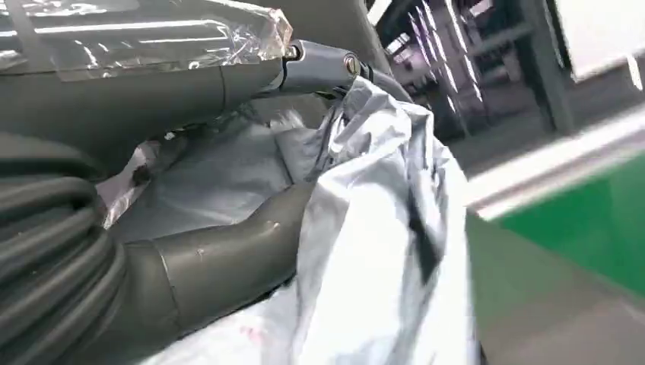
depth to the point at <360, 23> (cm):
24.2
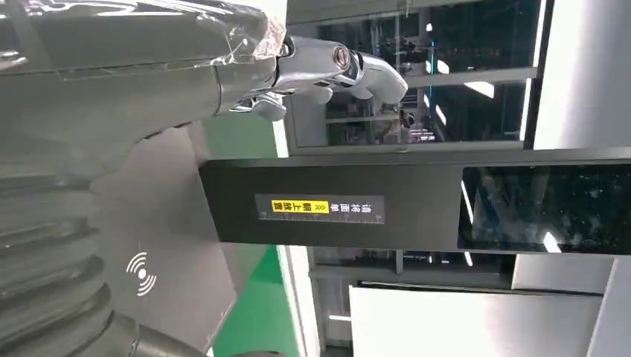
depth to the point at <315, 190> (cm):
50.2
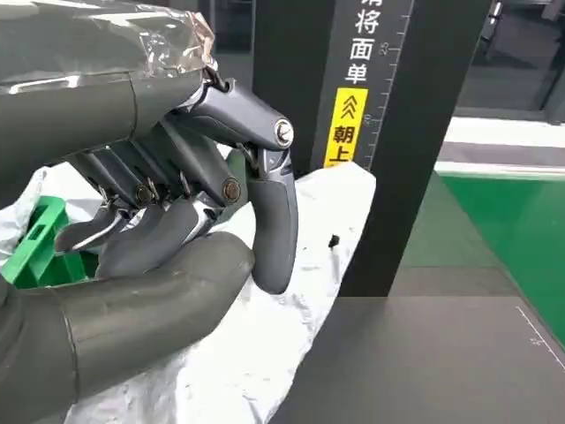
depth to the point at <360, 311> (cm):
38.8
